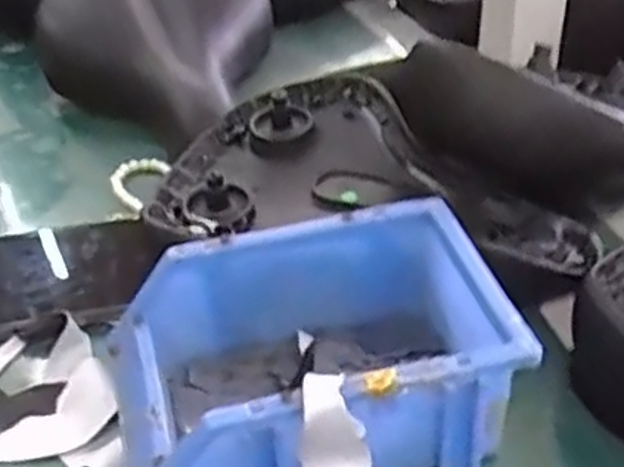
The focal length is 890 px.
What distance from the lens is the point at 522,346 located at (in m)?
0.37

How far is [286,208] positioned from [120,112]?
26.2cm

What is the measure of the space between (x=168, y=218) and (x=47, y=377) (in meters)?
0.12

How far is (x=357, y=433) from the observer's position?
36.2 cm

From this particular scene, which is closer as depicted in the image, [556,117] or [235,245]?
[235,245]

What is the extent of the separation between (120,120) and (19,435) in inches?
13.59

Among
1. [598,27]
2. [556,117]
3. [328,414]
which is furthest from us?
[598,27]

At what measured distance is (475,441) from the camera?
0.39 metres

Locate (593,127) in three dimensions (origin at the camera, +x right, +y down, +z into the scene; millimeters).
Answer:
(146, -55, 472)

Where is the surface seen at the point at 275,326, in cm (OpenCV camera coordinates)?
(-2.0, 5.0, 47.2)

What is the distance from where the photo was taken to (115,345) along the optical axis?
17.60 inches

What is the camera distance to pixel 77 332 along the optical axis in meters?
0.49

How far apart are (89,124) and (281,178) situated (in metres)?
0.25

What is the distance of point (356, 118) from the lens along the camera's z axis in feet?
1.89

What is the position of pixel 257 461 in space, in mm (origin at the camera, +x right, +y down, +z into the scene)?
(-23, 95, 366)

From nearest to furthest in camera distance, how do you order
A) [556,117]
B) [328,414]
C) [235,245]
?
[328,414] → [235,245] → [556,117]

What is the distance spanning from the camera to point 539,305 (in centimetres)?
50.3

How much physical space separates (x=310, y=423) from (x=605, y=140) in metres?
0.23

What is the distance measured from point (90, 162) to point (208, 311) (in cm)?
25.6

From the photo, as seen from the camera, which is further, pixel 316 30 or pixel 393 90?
pixel 316 30

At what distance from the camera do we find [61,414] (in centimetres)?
44.4

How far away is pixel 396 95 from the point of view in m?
0.54

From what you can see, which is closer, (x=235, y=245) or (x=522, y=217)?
(x=235, y=245)
